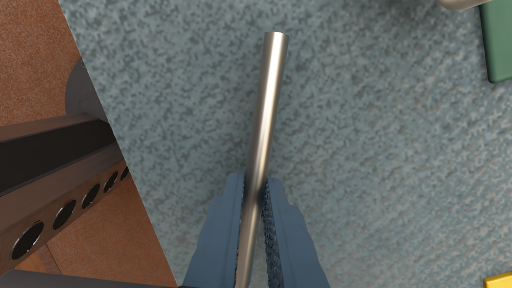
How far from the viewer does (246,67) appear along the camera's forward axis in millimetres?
219

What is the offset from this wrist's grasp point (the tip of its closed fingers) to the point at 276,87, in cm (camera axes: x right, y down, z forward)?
(1.5, -7.0, -2.5)

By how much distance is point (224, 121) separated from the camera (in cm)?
22.8

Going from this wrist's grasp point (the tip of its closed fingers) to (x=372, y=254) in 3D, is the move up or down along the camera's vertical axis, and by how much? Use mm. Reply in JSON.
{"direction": "down", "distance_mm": 65}

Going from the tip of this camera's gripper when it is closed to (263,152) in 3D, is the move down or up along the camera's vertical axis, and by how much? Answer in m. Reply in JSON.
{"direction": "up", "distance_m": 0.028}

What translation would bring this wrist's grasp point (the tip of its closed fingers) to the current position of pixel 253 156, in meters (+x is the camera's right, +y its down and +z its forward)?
(0.000, -0.026, -0.016)

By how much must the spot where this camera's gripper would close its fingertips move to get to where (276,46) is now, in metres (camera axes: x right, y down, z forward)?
(0.014, -0.094, -0.032)

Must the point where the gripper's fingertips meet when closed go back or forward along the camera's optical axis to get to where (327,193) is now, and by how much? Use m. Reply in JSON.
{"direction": "forward", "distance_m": 0.037}

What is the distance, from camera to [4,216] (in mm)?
377

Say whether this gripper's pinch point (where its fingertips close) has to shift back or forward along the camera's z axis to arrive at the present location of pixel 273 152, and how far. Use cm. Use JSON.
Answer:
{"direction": "forward", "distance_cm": 2.8}

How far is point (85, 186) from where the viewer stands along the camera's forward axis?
539 millimetres

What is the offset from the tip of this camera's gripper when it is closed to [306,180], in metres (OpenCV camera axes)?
(0.044, -0.003, 0.034)

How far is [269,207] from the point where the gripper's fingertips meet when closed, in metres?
0.047

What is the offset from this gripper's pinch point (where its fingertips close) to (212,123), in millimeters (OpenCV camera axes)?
(-33, -50, 23)

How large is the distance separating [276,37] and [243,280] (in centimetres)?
17.0

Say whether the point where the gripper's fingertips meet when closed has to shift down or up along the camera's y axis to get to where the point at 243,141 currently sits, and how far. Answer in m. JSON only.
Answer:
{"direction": "up", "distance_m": 0.036}

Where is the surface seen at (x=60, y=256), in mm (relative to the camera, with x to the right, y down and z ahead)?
(-752, 433, 1095)

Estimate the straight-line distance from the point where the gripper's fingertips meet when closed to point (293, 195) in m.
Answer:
0.051
